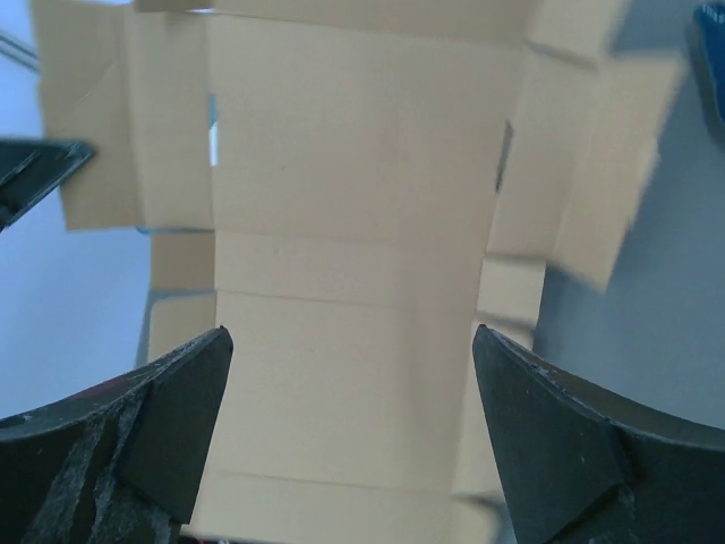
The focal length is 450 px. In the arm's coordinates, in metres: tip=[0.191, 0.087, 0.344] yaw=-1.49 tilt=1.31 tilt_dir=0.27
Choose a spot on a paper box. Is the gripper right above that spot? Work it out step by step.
Paper box: pixel (403, 142)
Spot straight below the gripper: (567, 408)
Offset right in the image ≈ -0.055 m
Offset up in the image ≈ 0.198 m
Image right, in the arm's axes = (cos(yaw), sin(yaw)) = (cos(-1.49), sin(-1.49)) = (0.081, -0.997)
Image up, in the arm's axes = (-sin(yaw), cos(yaw)) = (0.997, 0.081)
Move = offset right × image right + offset up × image up = -0.055 × (0.081, -0.997) + 0.198 × (0.997, 0.081) = (0.193, 0.071) m
Target = tip + move = (0.191, 0.087) + (0.193, 0.071) = (0.384, 0.158) m
Distance to move = √(0.193² + 0.071²) = 0.206 m
Lined up (within 0.02 m)? 0.206 ≥ 0.02, so no
